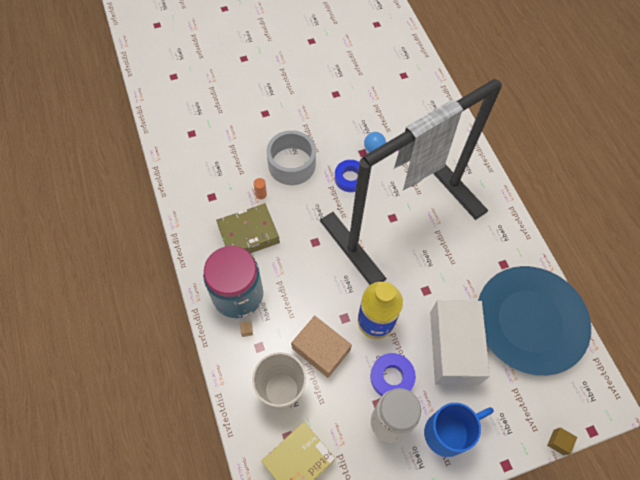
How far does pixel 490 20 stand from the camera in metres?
2.47

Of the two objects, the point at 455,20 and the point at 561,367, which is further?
the point at 455,20

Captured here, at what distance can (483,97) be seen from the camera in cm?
84.1

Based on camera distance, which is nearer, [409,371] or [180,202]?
[409,371]

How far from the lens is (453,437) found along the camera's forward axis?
2.996ft

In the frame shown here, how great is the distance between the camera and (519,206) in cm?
109.6

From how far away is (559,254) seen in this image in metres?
2.01

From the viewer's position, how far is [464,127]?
117.1 cm

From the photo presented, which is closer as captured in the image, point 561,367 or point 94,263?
point 561,367

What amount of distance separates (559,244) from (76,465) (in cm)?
168.0

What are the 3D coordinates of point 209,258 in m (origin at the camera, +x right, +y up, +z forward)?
(-0.172, -0.029, 0.916)

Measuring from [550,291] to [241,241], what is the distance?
0.54 m

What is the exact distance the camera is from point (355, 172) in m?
1.12

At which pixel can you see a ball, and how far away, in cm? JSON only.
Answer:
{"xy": [374, 141], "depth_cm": 110.5}

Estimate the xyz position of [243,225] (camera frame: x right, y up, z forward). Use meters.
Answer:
(-0.135, 0.026, 1.039)

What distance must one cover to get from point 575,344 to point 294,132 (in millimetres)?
612

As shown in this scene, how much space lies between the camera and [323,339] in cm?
94.2

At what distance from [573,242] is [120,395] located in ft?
5.13
